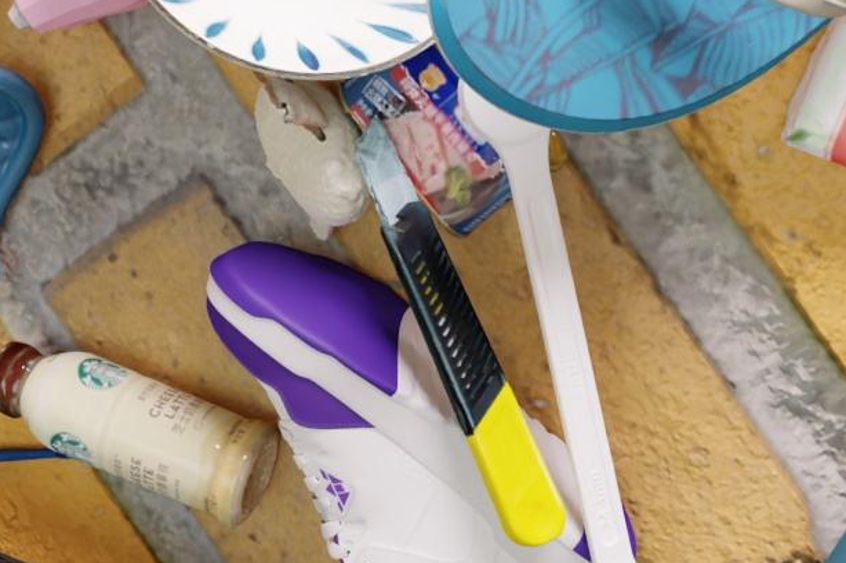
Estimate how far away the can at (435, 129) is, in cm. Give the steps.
Edge pixels: (365, 75), (472, 231)
Physical span ≈ 9.0 cm
Span in the image = √((472 − 365)² + (231 − 75)²) = 189 px
Focal length ≈ 1270 px
Distance from the camera = focal length × physical span / span in the image = 1270 × 9.0 / 189 = 60.5 cm
